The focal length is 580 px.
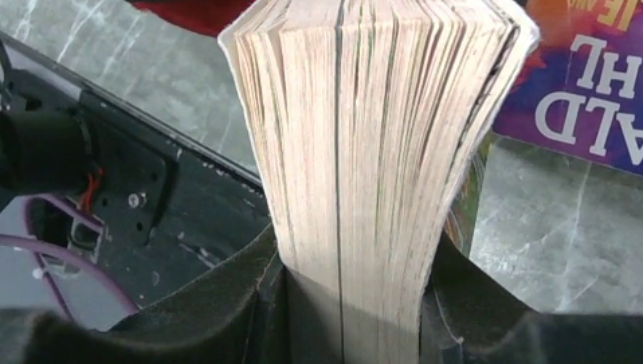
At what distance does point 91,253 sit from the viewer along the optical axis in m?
0.483

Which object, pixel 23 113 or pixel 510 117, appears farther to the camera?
pixel 23 113

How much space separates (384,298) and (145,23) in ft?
1.290

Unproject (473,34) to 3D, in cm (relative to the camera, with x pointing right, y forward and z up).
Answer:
(2.2, 8.1, 2.1)

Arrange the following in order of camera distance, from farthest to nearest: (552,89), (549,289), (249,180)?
(249,180), (549,289), (552,89)

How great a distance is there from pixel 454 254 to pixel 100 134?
0.408 m

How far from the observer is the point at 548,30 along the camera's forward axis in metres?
0.266

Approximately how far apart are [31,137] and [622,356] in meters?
0.450

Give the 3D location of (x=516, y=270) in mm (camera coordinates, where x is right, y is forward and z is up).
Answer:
(105, 308, -48)

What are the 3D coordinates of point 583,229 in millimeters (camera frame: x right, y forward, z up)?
(134, 287, -24)

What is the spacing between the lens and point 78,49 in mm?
481

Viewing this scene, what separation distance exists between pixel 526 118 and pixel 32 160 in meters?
0.333

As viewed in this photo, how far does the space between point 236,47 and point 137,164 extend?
36.6 cm

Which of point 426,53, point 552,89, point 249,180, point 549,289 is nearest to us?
point 426,53

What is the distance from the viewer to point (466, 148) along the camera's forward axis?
0.287ft

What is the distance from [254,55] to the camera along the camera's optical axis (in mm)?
93

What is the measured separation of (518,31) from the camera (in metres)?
0.081

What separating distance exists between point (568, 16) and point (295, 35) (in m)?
0.218

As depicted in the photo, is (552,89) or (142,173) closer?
(552,89)

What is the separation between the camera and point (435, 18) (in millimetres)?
84

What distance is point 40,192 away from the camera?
1.463ft

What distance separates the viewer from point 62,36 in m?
0.490

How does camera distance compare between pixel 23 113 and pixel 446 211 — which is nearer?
pixel 446 211
